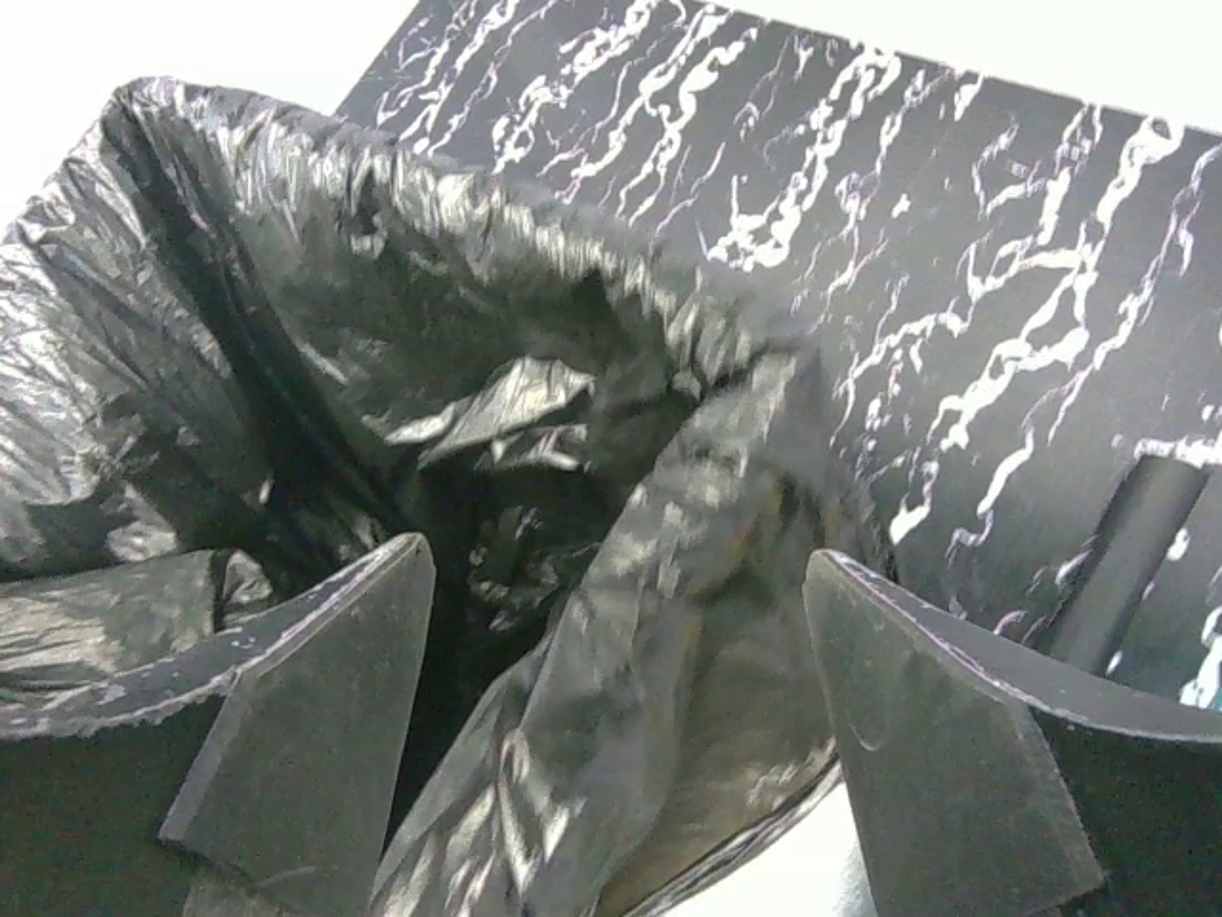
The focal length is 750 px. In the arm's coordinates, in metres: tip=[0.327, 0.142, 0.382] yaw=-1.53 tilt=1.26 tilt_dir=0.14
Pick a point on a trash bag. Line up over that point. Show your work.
Trash bag: at (333, 342)
Spot straight below the gripper: (636, 584)
Gap right in the image ≈ -0.149 m
Gap up in the image ≈ 0.126 m
Image right, in the arm's axes = (cos(yaw), sin(yaw)) = (cos(-1.53), sin(-1.53)) = (0.041, -0.999)
Image up, in the arm's axes = (-sin(yaw), cos(yaw)) = (0.999, 0.041)
Move = gap right × image right + gap up × image up = -0.149 × (0.041, -0.999) + 0.126 × (0.999, 0.041) = (0.120, 0.154) m
Goal = tip + move = (0.327, 0.142) + (0.120, 0.154) = (0.447, 0.296) m
Distance to move = √(0.120² + 0.154²) = 0.195 m
Lined up before the move (within 0.02 m)? 0.195 ≥ 0.02, so no
